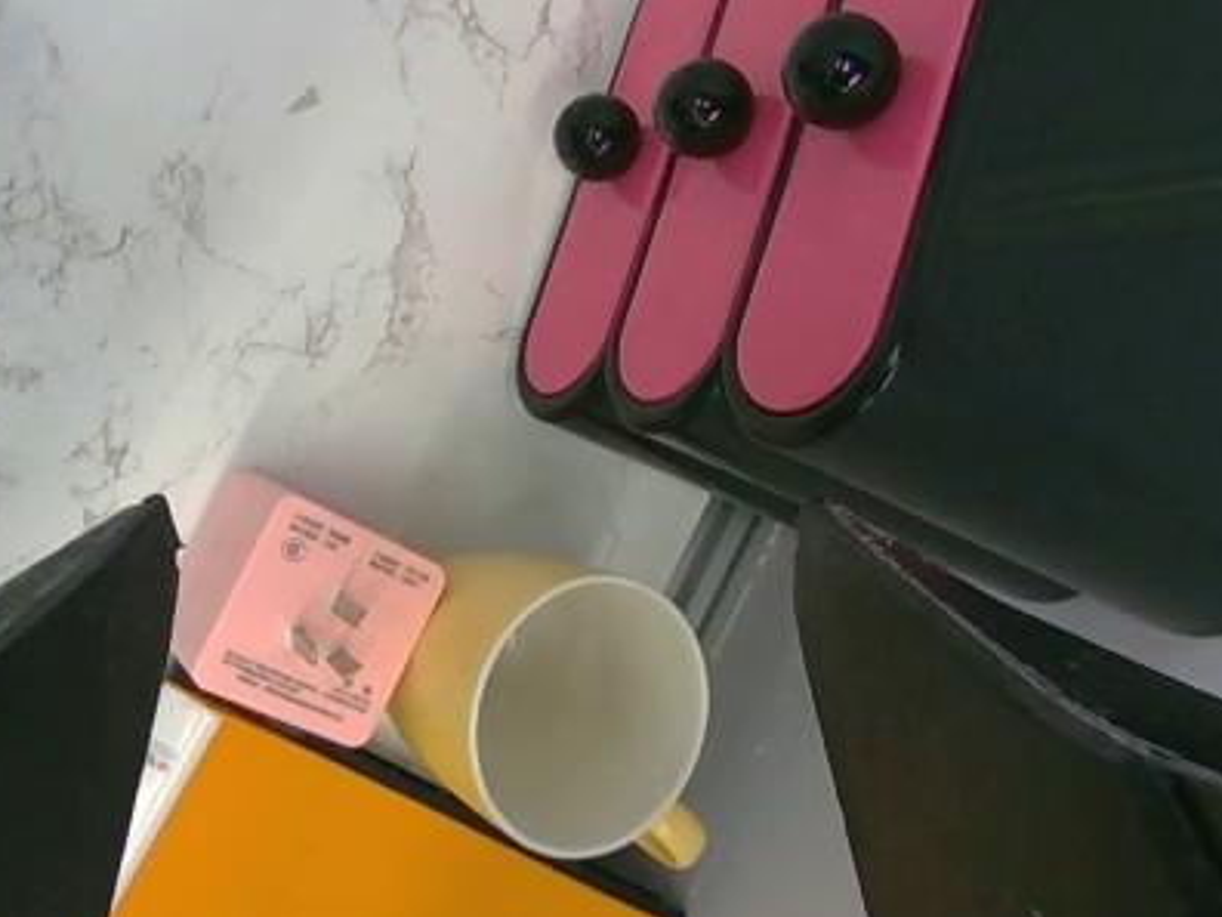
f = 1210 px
### is the yellow mug thinner than 4 centimeters across
[A] Yes
[B] No
B

